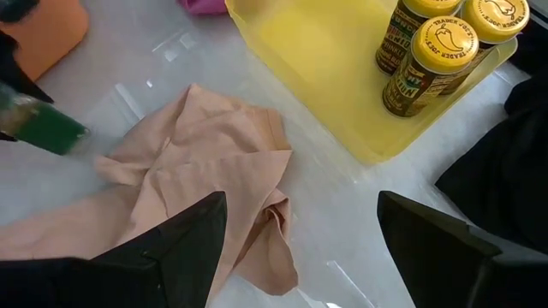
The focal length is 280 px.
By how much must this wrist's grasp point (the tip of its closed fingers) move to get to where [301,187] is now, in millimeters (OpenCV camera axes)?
(15, 17, 203)

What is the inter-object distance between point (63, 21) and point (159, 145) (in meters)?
0.183

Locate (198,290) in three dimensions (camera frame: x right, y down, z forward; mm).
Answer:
(-23, 38, 79)

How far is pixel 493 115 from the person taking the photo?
31.4 cm

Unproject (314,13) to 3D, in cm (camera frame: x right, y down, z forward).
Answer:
(4.8, -19.0, 37.1)

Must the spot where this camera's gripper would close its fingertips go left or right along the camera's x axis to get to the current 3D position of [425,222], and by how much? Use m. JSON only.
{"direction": "right", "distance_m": 0.030}

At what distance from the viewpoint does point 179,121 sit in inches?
12.23

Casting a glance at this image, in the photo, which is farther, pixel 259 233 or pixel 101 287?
pixel 259 233

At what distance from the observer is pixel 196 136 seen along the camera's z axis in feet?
1.021

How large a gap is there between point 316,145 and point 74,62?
0.353m

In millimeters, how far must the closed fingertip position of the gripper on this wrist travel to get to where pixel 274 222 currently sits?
170

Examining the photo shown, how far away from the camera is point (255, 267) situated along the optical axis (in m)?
0.286

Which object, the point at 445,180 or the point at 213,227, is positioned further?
the point at 445,180

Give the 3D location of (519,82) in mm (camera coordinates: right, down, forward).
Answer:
(279, -85, 321)

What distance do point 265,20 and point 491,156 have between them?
1.012ft

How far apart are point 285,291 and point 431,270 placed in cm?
20.2

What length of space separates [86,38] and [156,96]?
0.150m

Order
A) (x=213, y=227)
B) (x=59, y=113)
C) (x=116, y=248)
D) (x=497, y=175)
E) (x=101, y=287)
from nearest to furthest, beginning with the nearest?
(x=101, y=287) < (x=116, y=248) < (x=213, y=227) < (x=497, y=175) < (x=59, y=113)

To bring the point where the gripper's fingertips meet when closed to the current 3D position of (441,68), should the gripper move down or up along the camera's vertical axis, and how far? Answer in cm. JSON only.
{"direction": "up", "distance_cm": 8.9}

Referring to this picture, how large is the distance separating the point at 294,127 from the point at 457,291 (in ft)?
0.900

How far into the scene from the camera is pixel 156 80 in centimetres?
36.5

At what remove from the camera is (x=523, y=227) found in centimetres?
24.9

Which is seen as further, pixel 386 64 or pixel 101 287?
pixel 386 64

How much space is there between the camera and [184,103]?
32.4 centimetres

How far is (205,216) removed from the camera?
8.2cm

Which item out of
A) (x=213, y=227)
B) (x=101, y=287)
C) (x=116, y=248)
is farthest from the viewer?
(x=213, y=227)

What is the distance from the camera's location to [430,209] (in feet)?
0.285
